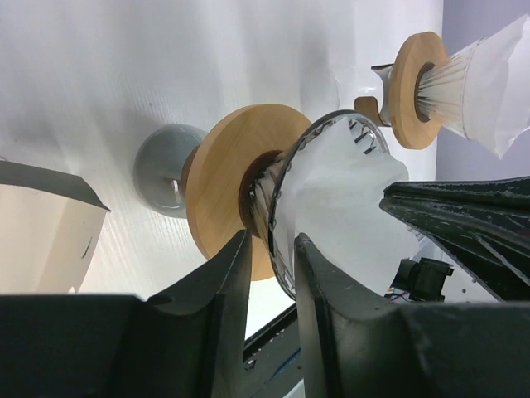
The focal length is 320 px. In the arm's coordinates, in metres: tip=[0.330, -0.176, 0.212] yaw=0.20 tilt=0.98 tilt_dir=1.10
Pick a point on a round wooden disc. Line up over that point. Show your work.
Round wooden disc: pixel (254, 130)
Spot straight below the gripper: (271, 241)
Gap right in the picture ≈ 0.030 m, ignoring height (the point only appears left of the landing spot because of the viewpoint)
Gap up in the picture ≈ 0.052 m
Picture right, in the arm's axes = (cos(yaw), sin(yaw)) = (cos(0.20), sin(0.20)) = (0.980, 0.199)
Picture up, in the arm's axes = (-sin(yaw), cos(yaw)) = (-0.199, 0.980)
Move = gap right * picture right + gap up * picture up = 0.030 * (0.980, 0.199) + 0.052 * (-0.199, 0.980) = (0.019, 0.057) m
Goal = tip + move = (0.330, -0.176) + (0.019, 0.057) = (0.349, -0.119) m
Distance to move = sqrt(0.019^2 + 0.057^2) = 0.060 m
Already lined up (within 0.02 m)? 0.060 >= 0.02, so no
